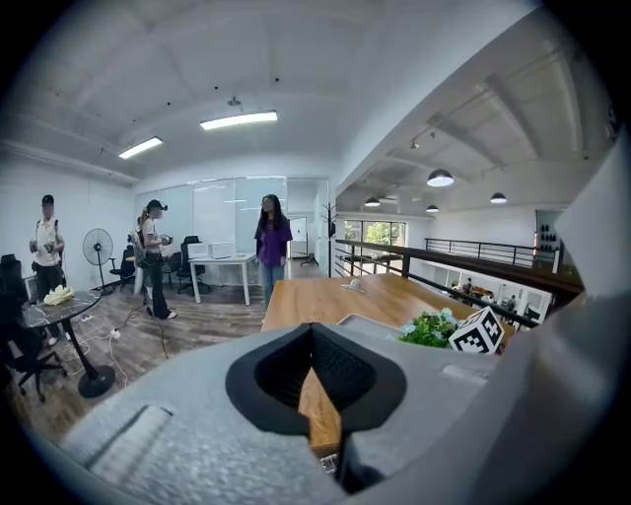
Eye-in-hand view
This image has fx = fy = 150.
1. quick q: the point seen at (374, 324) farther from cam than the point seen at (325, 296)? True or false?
False.
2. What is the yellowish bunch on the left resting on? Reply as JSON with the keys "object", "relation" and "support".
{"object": "yellowish bunch", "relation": "on", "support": "round dark table"}
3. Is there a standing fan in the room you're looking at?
Yes, there is a standing fan on the left side of the room.
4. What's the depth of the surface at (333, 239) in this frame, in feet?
Around 10 ft.
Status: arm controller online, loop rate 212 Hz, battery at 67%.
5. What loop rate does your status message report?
212 Hz
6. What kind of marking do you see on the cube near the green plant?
The cube has a blocky black-and-white pattern, like a fiducial marker.
